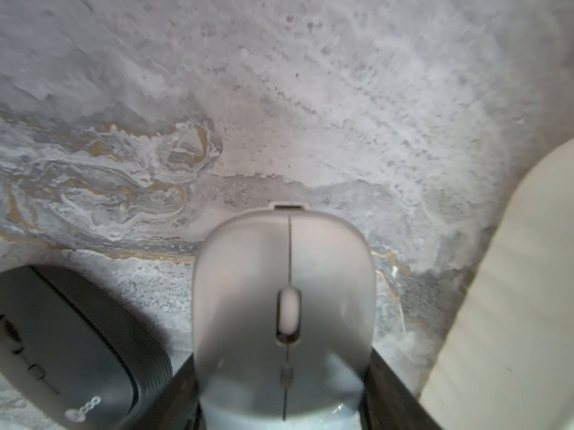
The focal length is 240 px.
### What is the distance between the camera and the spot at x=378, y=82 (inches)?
roughly 4.1 inches

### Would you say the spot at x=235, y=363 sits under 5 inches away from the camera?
yes

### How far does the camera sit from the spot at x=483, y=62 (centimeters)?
roughly 10.6 centimeters

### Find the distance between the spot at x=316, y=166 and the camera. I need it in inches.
roughly 4.4 inches

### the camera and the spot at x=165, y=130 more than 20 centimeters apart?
no

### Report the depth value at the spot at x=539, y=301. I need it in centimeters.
roughly 10.0 centimeters

